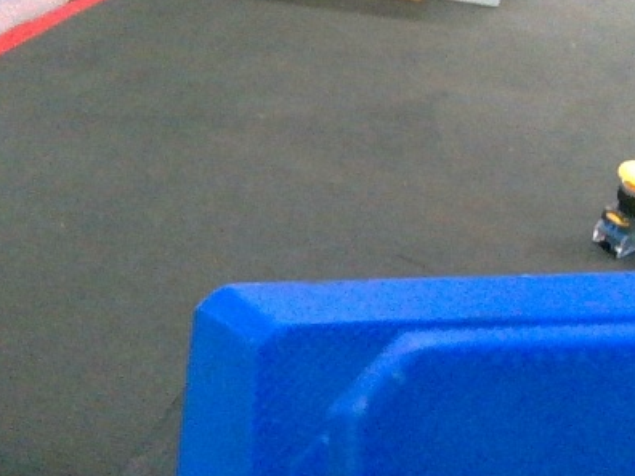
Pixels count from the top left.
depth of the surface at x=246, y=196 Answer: 619 millimeters
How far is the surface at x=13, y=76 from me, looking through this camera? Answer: 812 millimeters
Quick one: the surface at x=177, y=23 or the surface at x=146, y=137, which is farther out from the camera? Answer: the surface at x=177, y=23
